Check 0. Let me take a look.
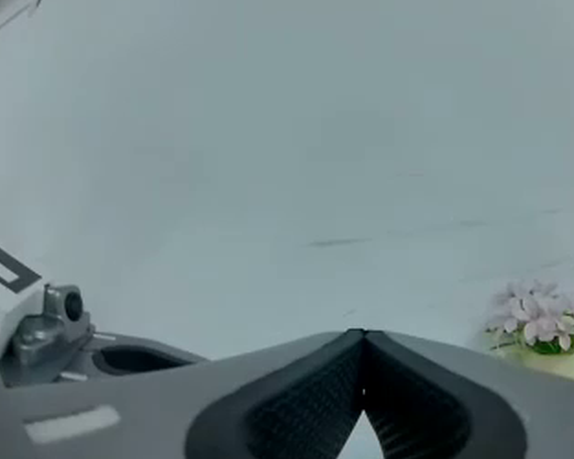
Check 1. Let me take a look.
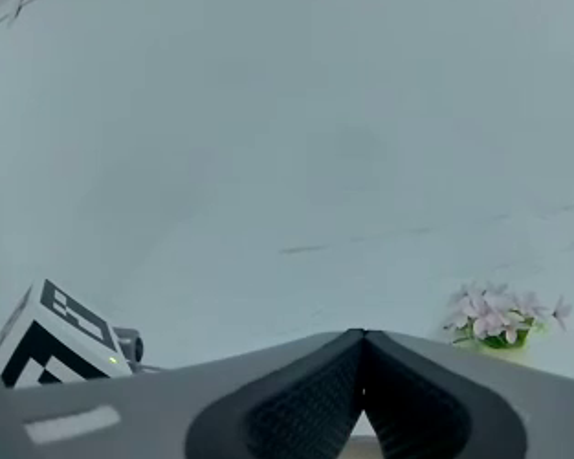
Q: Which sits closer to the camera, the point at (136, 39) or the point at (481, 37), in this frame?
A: the point at (481, 37)
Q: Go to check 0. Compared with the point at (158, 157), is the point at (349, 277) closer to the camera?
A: yes
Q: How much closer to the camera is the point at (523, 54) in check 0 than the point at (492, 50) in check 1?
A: 0.096 m
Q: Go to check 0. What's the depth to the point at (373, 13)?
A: 0.487 m
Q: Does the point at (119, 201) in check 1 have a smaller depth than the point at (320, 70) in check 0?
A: no
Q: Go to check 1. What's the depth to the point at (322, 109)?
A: 0.561 m
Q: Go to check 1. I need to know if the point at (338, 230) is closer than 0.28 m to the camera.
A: no
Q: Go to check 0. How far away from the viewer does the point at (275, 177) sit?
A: 0.524 m
